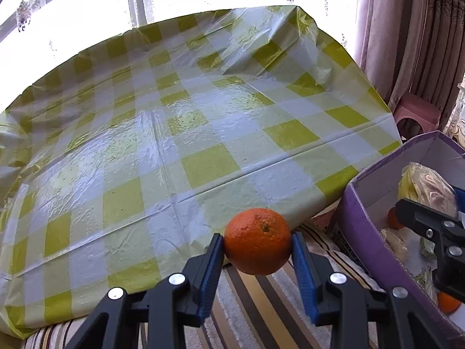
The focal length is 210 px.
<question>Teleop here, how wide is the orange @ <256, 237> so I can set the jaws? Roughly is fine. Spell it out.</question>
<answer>Four centimetres.</answer>
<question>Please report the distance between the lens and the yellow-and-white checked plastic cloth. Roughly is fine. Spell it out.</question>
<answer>Thirty centimetres.</answer>
